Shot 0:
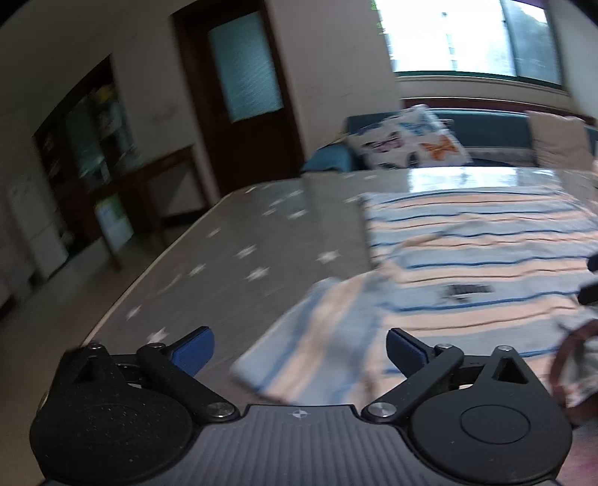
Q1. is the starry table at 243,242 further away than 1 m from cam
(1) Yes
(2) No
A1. 2

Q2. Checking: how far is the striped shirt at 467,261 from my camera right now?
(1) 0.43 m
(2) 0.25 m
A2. 2

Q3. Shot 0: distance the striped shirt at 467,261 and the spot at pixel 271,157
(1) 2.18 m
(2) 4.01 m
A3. 1

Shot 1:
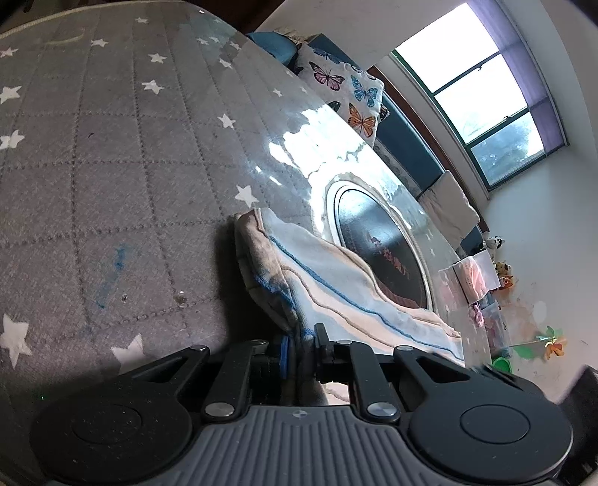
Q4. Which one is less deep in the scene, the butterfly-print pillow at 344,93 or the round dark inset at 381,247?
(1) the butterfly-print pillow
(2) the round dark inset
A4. 2

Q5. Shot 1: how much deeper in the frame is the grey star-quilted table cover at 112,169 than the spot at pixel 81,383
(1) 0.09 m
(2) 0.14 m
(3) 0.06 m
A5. 3

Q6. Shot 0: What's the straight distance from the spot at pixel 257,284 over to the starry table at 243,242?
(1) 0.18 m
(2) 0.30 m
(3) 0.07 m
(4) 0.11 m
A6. 4

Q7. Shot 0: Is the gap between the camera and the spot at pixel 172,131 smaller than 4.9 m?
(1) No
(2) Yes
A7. 2

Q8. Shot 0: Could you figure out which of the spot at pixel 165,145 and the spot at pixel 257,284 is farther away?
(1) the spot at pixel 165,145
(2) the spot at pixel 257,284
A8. 1

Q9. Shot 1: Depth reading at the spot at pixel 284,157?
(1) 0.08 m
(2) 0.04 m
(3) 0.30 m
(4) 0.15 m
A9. 3

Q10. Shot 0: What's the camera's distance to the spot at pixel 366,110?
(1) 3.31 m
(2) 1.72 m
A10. 2

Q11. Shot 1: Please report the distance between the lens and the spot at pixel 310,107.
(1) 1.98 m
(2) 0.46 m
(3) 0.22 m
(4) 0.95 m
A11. 2

